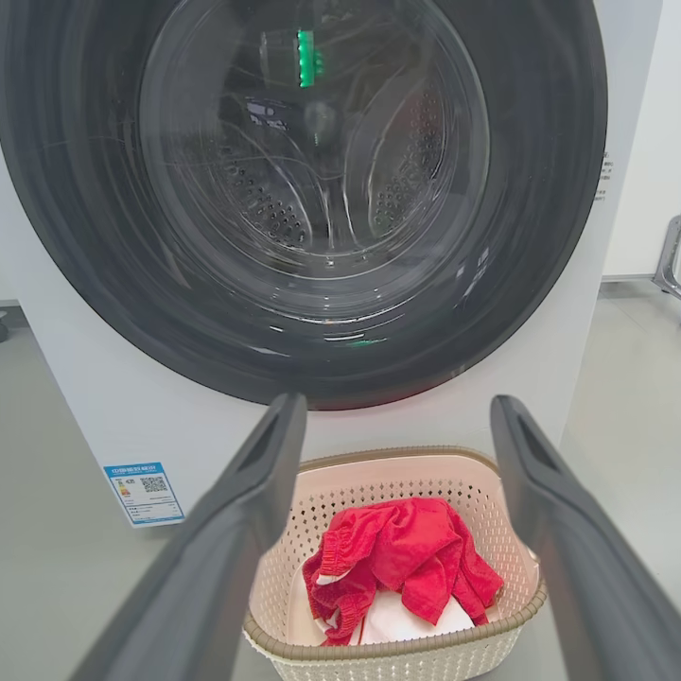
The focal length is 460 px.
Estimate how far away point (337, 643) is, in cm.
47.1
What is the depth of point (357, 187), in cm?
44.6
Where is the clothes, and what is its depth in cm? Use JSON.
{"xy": [396, 567], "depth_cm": 46.0}
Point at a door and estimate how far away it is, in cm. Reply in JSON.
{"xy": [302, 190], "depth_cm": 44.3}
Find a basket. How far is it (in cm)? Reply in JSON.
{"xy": [387, 653], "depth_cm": 36.2}
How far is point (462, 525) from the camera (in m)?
0.53
